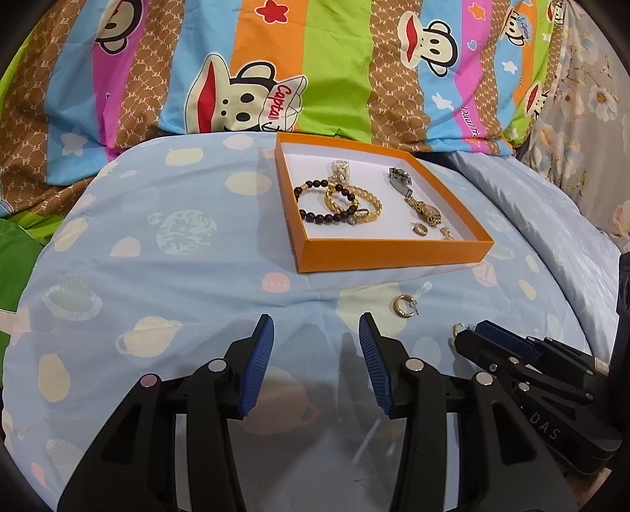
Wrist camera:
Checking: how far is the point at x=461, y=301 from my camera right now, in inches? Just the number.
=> 7
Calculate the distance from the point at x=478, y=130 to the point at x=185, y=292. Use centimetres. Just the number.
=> 73
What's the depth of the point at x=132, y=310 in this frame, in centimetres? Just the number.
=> 12
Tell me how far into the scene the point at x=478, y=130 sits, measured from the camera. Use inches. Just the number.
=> 19
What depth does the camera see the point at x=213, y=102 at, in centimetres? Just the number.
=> 32
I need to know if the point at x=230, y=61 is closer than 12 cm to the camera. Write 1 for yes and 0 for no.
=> 0
